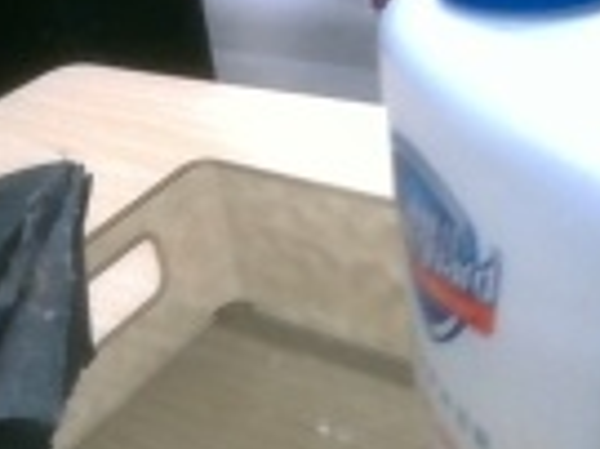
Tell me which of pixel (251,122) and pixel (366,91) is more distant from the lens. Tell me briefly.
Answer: pixel (366,91)
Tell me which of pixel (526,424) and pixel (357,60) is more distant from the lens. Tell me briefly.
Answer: pixel (357,60)
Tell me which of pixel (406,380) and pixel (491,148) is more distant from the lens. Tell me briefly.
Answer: pixel (406,380)
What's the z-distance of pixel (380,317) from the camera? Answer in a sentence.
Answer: That's 40.5cm.
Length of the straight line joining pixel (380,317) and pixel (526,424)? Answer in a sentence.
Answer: I'd say 24.2cm.
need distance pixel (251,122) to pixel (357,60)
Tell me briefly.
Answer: About 152.0cm, straight-line.
